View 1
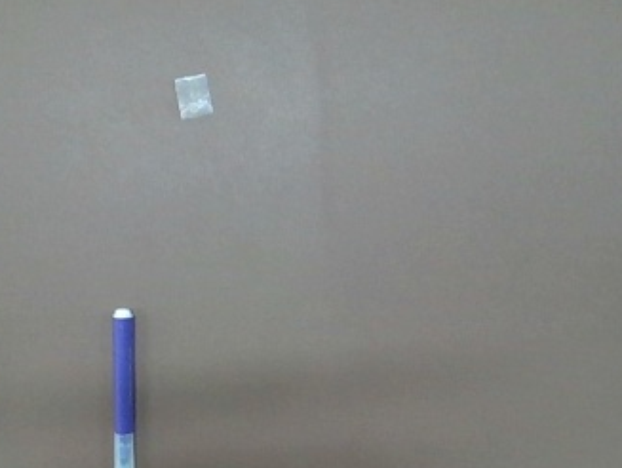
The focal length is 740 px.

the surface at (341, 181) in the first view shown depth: 57 cm
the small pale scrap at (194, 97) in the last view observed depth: 56 cm
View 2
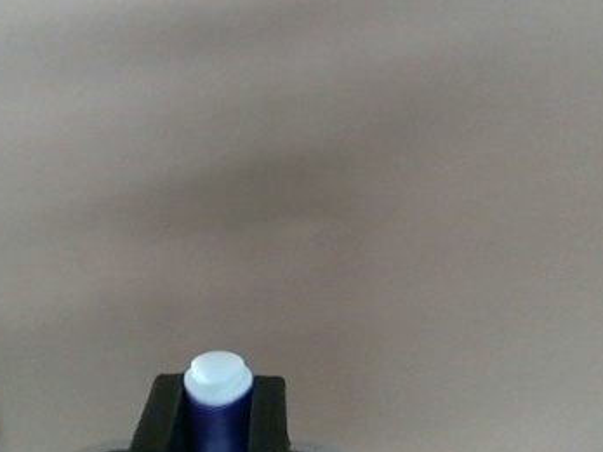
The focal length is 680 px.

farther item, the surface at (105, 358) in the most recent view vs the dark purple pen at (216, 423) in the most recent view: The surface at (105, 358) in the most recent view
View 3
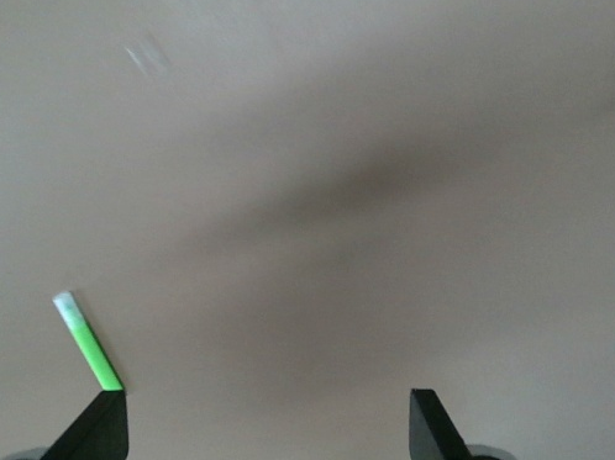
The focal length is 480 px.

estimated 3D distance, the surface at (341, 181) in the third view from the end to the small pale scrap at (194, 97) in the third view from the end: 13 cm
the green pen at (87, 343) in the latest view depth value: 47 cm
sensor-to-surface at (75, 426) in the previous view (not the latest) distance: 40 cm
